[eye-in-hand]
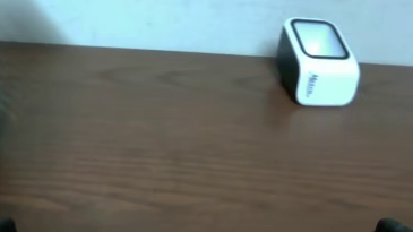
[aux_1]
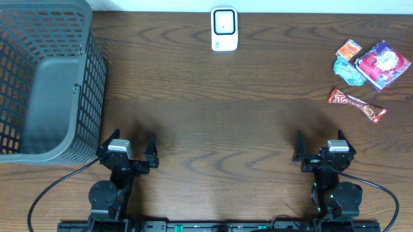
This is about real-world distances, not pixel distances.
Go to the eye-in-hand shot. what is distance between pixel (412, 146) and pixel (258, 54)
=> The actual distance between pixel (412, 146) and pixel (258, 54) is close to 281 mm.
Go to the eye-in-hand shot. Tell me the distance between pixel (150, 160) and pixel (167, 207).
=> The direct distance between pixel (150, 160) and pixel (167, 207) works out to 66 mm.
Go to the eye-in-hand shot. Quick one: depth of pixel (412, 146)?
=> Pixel (412, 146) appears at a camera distance of 463 mm.
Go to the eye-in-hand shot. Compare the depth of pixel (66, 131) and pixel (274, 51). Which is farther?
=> Between pixel (66, 131) and pixel (274, 51), the object deeper in the scene is pixel (274, 51).
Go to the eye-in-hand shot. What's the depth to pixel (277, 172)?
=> The depth of pixel (277, 172) is 387 mm.
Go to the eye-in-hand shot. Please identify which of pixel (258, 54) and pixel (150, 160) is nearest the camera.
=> Comparing pixel (258, 54) and pixel (150, 160), the smaller distance from the camera belongs to pixel (150, 160).
